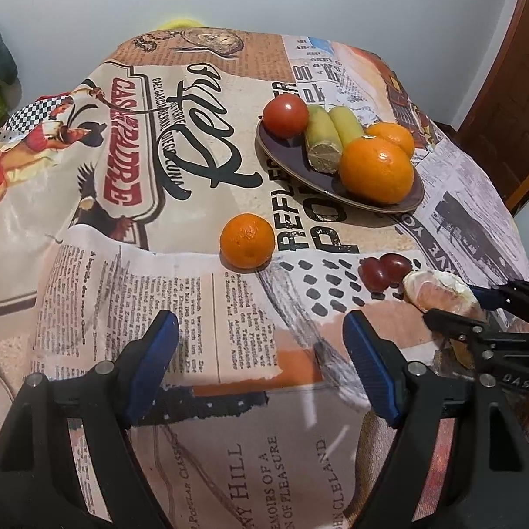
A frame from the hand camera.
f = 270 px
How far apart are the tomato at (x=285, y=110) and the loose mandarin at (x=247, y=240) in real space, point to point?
152 millimetres
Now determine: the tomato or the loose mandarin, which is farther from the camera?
The tomato
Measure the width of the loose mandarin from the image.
36 millimetres
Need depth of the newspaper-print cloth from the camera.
135 millimetres
